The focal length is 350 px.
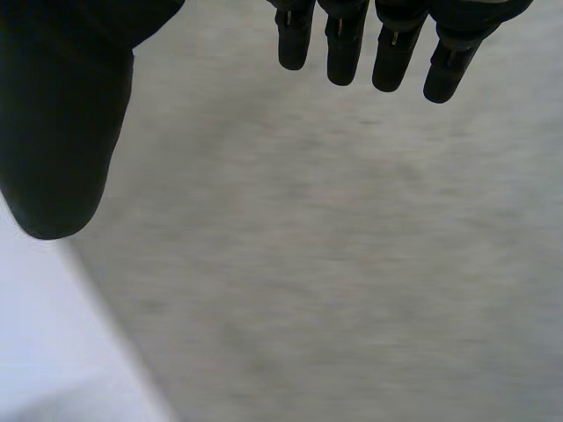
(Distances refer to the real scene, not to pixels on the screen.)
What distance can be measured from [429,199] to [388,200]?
7.1cm

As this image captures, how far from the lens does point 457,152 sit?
0.609 m

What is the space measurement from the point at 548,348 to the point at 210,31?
0.815 m

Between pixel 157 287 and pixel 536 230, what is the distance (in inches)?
25.52

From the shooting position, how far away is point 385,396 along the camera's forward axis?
539mm

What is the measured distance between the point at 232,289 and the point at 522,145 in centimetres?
56.4

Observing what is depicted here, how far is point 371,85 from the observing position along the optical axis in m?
0.643

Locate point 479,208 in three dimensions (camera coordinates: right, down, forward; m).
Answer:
(0.344, 0.001, 0.588)

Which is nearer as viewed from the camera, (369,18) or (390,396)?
(390,396)

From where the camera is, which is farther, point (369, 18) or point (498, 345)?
point (369, 18)

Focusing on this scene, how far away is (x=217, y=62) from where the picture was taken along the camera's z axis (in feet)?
2.208

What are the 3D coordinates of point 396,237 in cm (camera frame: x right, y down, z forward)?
(20.0, 5.0, 58.7)

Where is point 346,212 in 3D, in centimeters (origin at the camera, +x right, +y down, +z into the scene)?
(11.7, 0.7, 60.0)

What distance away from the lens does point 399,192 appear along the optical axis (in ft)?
1.973

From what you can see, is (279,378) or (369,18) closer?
(279,378)

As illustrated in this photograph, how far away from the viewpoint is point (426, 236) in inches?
22.99

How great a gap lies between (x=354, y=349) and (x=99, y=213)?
0.503 metres

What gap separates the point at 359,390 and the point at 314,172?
1.197 feet

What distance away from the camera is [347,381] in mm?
547

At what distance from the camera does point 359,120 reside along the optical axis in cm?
63.2

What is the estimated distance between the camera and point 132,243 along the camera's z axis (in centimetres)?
61.2
